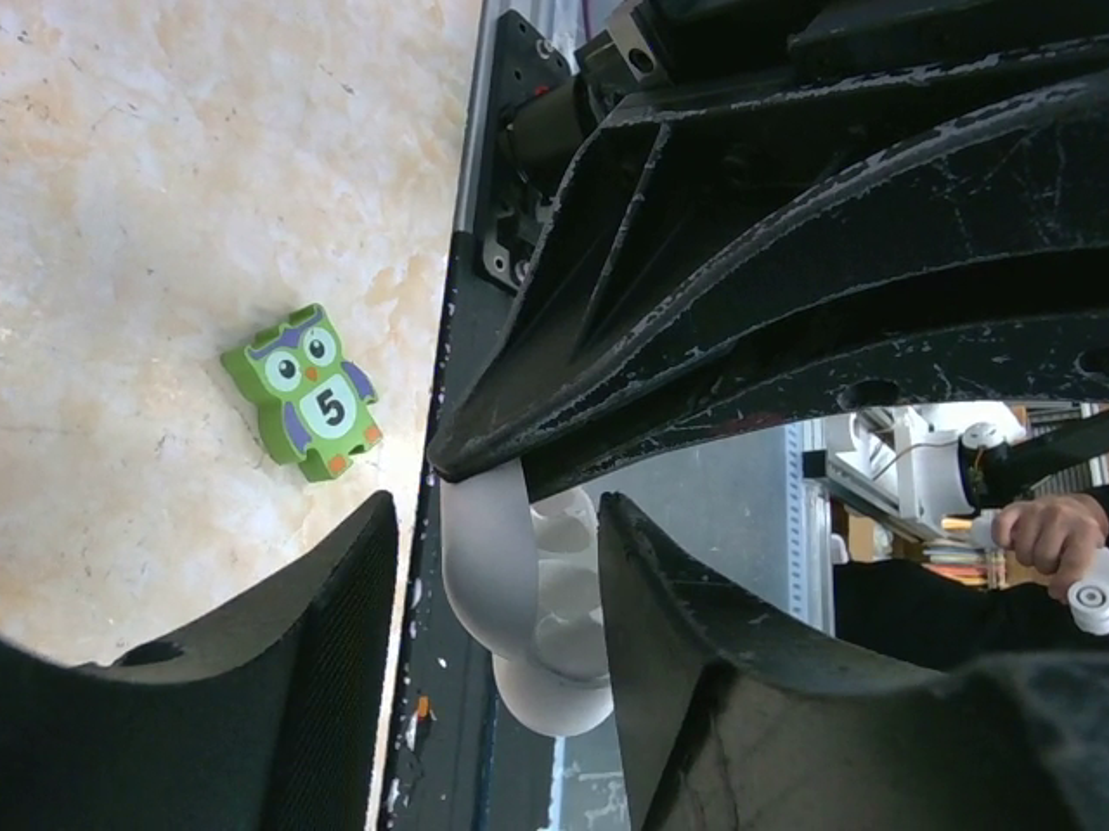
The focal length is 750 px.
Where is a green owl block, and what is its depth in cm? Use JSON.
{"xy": [311, 390], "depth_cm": 32.8}
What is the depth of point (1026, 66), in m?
0.09
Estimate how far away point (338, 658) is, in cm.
8.6
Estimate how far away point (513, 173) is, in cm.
47.3
